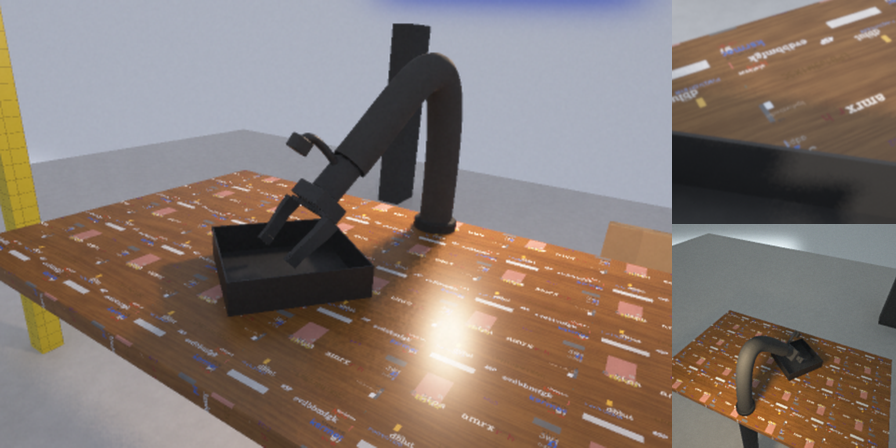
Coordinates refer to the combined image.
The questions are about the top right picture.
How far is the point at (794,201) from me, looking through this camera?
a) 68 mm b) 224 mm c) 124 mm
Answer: b) 224 mm
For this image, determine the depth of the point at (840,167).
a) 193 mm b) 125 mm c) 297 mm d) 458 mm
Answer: a) 193 mm
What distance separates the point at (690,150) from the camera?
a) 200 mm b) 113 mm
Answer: a) 200 mm
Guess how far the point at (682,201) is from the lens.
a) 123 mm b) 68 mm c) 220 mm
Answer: c) 220 mm
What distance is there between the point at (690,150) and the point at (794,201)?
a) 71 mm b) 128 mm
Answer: a) 71 mm
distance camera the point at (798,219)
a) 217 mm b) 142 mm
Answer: a) 217 mm
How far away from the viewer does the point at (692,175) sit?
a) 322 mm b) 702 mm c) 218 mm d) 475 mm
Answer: c) 218 mm
